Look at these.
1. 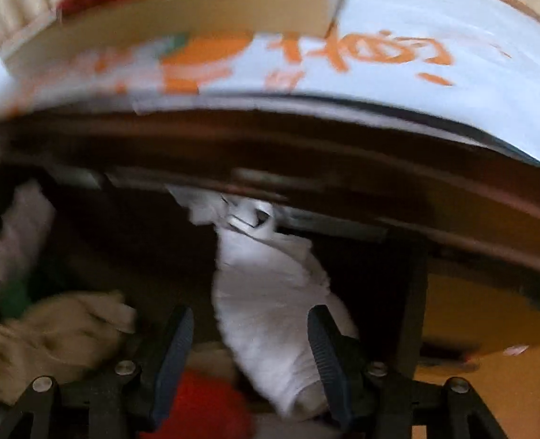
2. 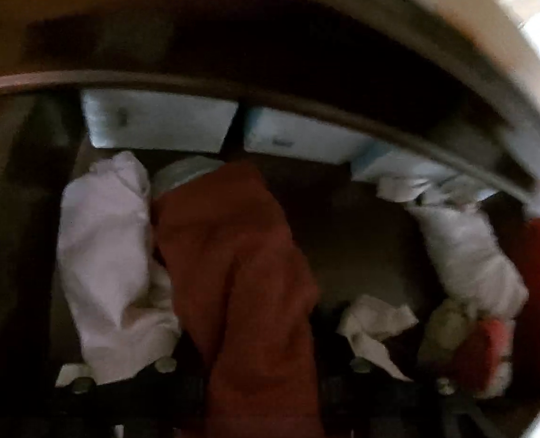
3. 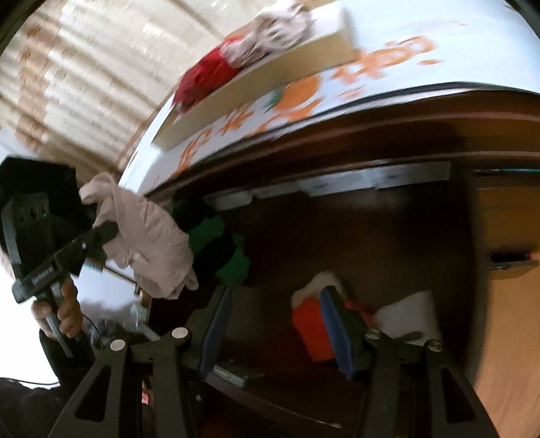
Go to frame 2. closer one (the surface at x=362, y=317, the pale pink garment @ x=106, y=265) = the pale pink garment @ x=106, y=265
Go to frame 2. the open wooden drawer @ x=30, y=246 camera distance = 0.12 meters
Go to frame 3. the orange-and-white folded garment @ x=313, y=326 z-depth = 0.18 meters
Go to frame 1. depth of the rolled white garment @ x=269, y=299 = 0.18 meters
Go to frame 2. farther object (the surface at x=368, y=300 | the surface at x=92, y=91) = the surface at x=368, y=300
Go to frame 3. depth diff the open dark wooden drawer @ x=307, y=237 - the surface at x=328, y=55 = 0.15 meters
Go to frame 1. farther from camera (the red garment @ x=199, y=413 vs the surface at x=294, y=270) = the surface at x=294, y=270
